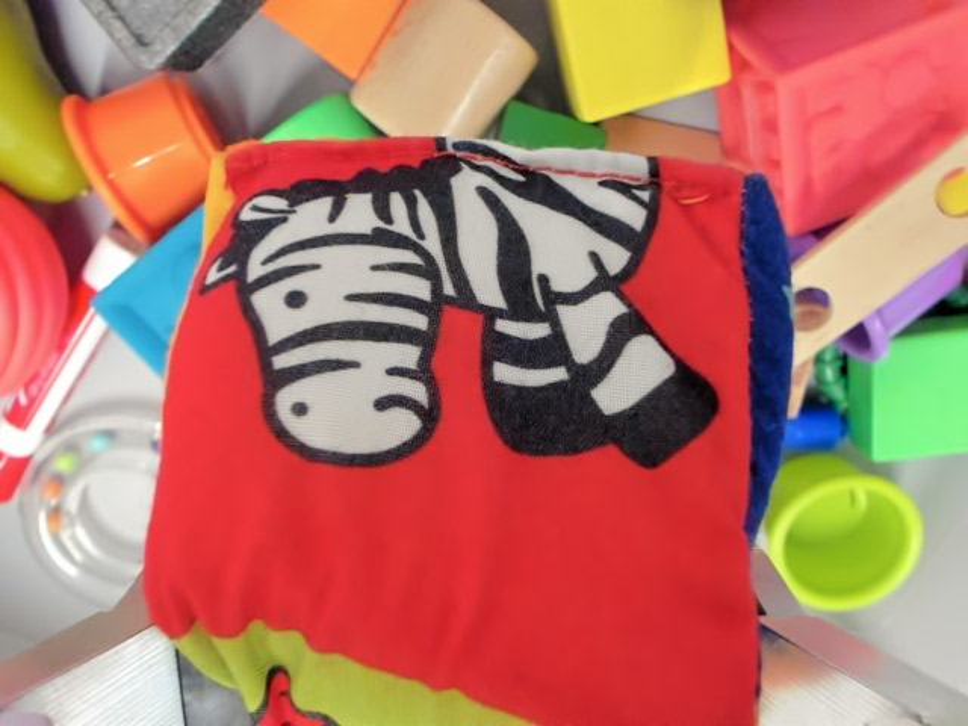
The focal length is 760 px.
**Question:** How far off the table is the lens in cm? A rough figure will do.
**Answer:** 28 cm

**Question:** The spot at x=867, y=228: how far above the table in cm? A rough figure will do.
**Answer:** 6 cm

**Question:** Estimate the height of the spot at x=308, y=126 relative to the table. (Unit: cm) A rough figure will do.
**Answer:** 4 cm

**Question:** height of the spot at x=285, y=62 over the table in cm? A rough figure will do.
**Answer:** 0 cm

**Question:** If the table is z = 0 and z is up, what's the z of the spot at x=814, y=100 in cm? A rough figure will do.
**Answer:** 6 cm

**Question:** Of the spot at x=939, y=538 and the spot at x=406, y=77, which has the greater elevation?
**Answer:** the spot at x=406, y=77

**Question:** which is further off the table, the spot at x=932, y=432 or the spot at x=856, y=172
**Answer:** the spot at x=856, y=172

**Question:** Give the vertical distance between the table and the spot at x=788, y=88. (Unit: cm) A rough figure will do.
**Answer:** 6 cm

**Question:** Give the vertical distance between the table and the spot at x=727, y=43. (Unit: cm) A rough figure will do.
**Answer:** 3 cm

